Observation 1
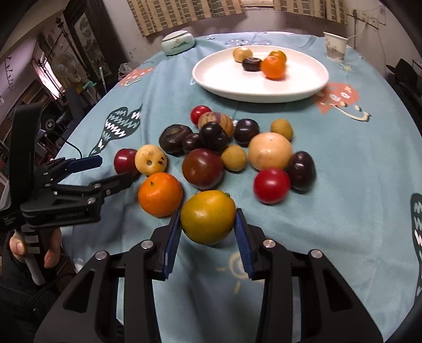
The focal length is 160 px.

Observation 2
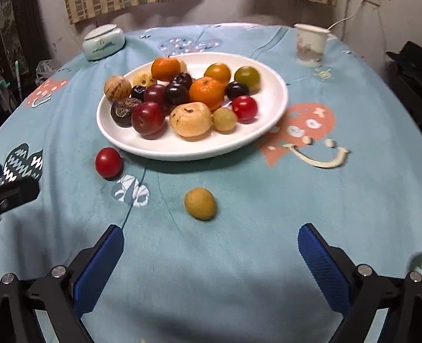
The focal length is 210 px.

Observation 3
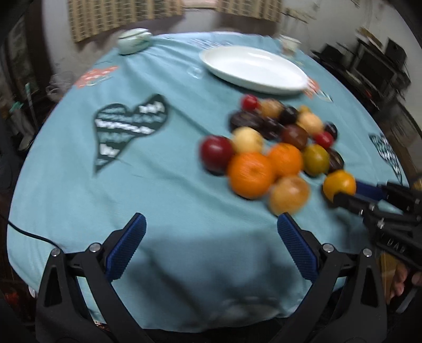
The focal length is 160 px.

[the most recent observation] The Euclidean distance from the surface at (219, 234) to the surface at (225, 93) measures 23.9 cm.
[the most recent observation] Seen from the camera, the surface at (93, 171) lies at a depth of 17.5 cm.
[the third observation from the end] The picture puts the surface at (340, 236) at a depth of 10.1 cm.
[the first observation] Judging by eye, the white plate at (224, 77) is 28.0 cm from the camera.
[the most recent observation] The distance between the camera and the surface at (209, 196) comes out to 16.7 cm.
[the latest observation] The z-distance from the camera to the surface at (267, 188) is 14.8 cm.
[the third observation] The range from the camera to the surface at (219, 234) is 14.5 cm.
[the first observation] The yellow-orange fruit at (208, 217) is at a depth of 10.1 cm.
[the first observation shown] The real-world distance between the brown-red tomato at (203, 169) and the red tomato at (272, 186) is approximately 6.0 cm.
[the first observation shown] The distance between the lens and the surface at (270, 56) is 21.7 cm.
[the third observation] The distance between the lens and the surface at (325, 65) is 89.0 cm.
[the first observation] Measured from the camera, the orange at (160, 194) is 13.9 cm away.
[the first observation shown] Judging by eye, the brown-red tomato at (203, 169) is 14.2 cm from the camera.
